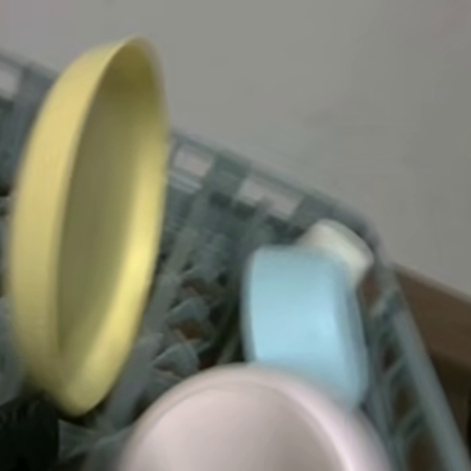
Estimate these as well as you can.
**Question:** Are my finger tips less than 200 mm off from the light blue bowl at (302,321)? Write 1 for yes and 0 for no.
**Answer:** 1

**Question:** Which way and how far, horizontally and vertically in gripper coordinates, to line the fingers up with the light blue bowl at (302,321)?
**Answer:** right by 24 mm / down by 67 mm

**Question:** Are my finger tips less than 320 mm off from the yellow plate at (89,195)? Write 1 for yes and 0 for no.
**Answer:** 1

